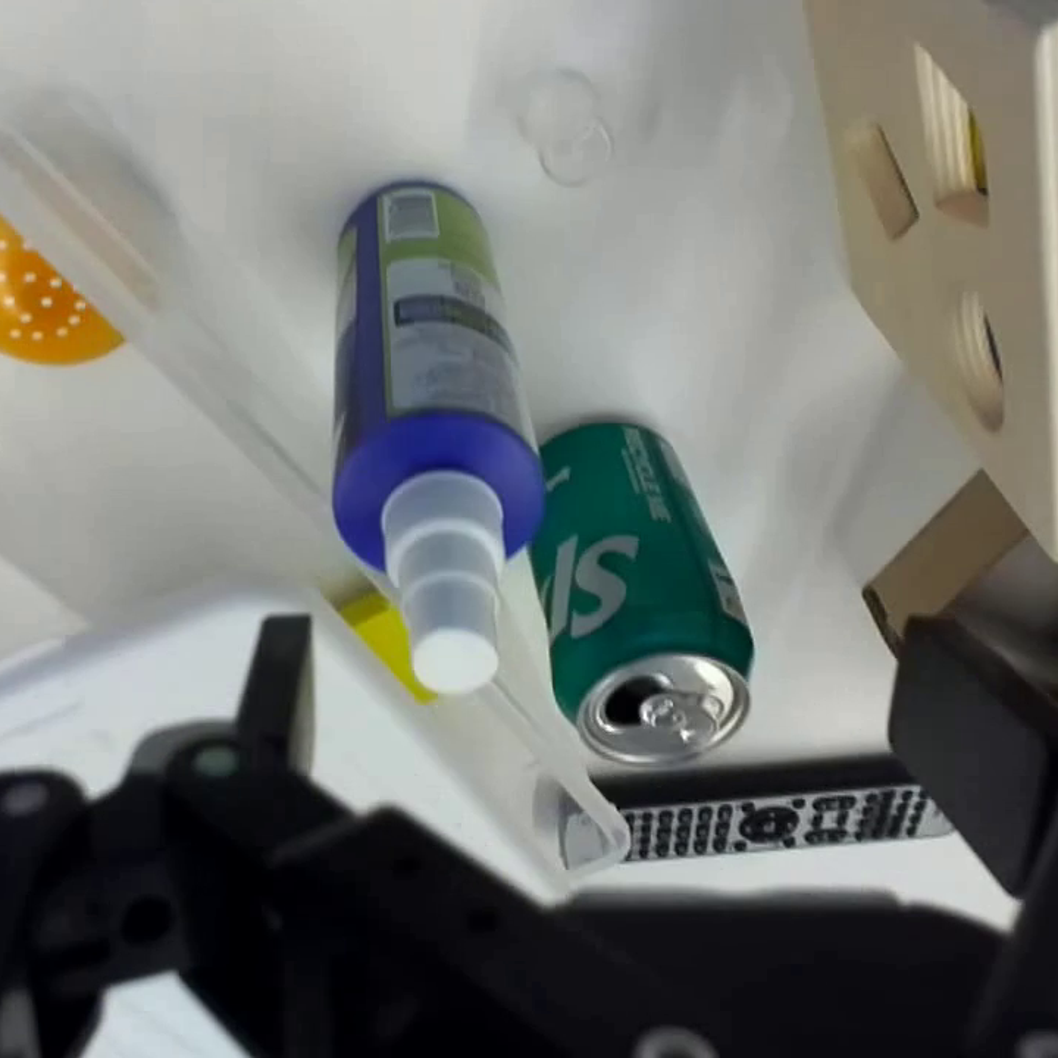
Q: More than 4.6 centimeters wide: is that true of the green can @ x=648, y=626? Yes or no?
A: yes
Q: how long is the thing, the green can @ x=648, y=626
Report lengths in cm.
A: about 12.3 centimeters
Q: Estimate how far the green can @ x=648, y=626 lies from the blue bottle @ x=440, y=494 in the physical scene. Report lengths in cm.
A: about 11.6 centimeters
